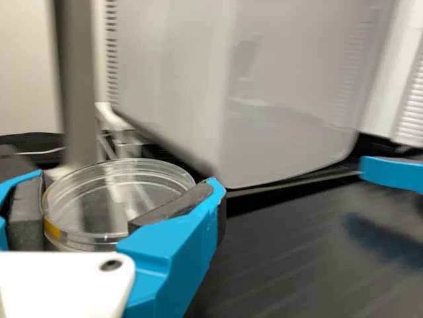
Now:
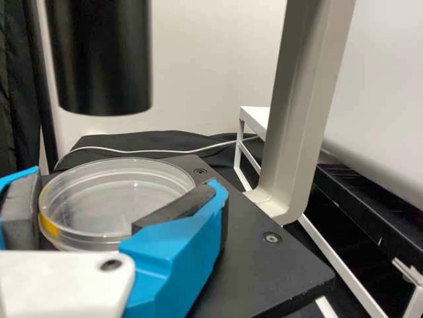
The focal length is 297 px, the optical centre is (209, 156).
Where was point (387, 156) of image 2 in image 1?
[166, 130]
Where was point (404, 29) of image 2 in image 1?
[159, 35]
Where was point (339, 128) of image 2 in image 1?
[143, 113]
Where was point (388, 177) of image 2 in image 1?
[169, 146]
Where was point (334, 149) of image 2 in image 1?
[144, 130]
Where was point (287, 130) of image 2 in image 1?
[69, 112]
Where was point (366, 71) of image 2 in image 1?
[148, 66]
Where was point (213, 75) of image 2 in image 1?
hidden
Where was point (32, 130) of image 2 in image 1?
out of view
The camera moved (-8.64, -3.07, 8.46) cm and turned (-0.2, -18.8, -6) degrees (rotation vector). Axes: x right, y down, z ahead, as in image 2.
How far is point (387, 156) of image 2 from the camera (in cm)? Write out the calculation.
Match in image 1: (166, 130)
Lens distortion: small
Without the rotation = (166, 130) rotated by (0.2, 18.8, 6) degrees = (267, 130)
Disparity in x = 267 − 387 = -120 px
Pixels from centre = 267 − 209 = 58 px
Depth = (focal length × move right − pixels from centre × move ahead) / disparity = (297 × (-8.64) − 58 × 8.46) / (-120) = (-2566.08 − 490.68) / (-120) = -3056.76 / (-120) = 25.5 cm
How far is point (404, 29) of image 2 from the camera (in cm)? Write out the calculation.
Match in image 1: (159, 35)
Lens distortion: small
Without the rotation = (159, 35) rotated by (0.2, 18.8, 6) degrees = (270, 34)
Disparity in x = 270 − 404 = -134 px
Pixels from centre = 270 − 209 = 61 px
Depth = (focal length × move right − pixels from centre × move ahead) / disparity = (297 × (-8.64) − 61 × 8.46) / (-134) = (-2566.08 − 516.06) / (-134) = -3082.14 / (-134) = 23.0 cm
